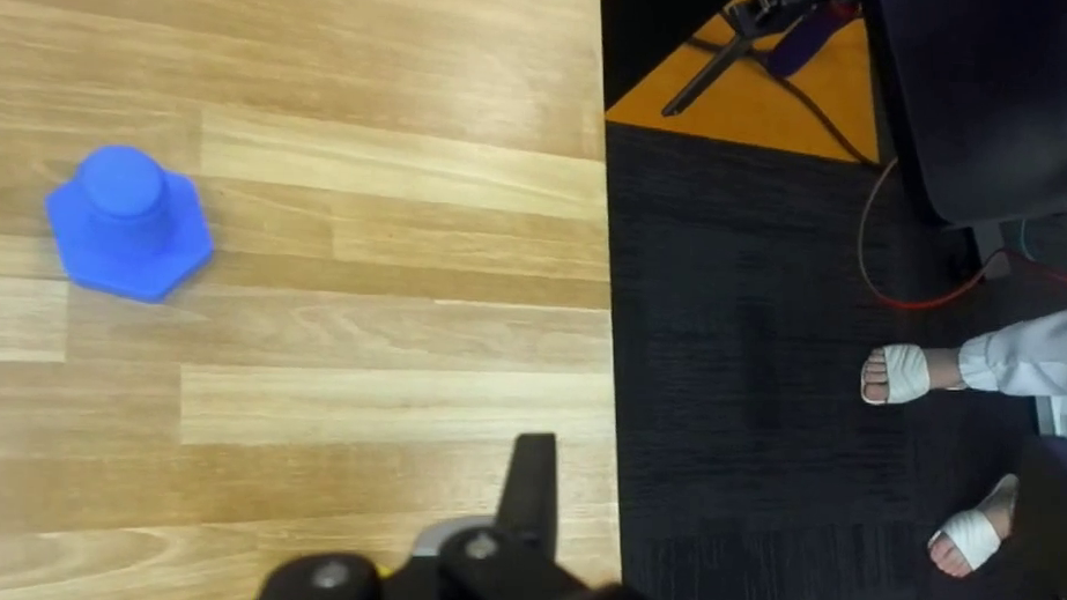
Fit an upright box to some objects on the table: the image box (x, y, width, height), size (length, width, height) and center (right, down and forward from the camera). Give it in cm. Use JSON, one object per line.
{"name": "blue plastic hexagonal knob", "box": [46, 146, 167, 157], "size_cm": [4.1, 3.6, 5.9], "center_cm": [-12.1, -2.1, 27.7]}

